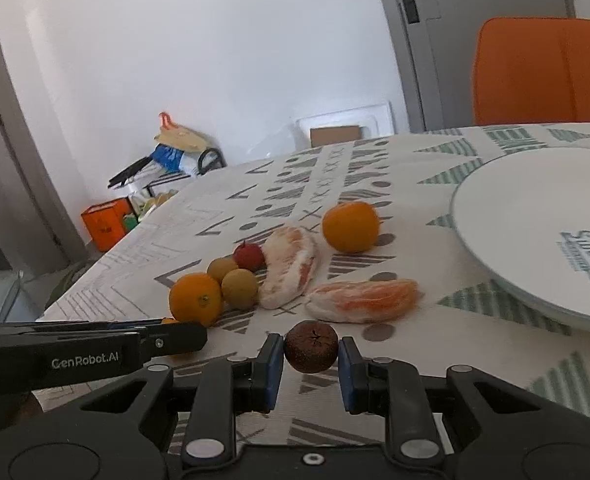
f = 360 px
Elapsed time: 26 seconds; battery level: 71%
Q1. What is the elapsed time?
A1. 26 seconds

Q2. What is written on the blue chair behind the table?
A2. The chair is orange, with no visible writing.

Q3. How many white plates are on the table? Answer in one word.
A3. One

Q4. does the white plate at <523, 225> exceed 0.4 meters in distance from the camera
(yes/no)
A4. No

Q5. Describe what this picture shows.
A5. A robotic gripper is at a table with a patterned cloth, where small round fruits, orange fruits, peeled citrus pieces and a white plate are laid out.

Q6. In terms of distance from the camera, by what margin does the point at <59, 395> exceed the dark brown round fruit at <310, 346>?
A6. That's about 0.086 meters.

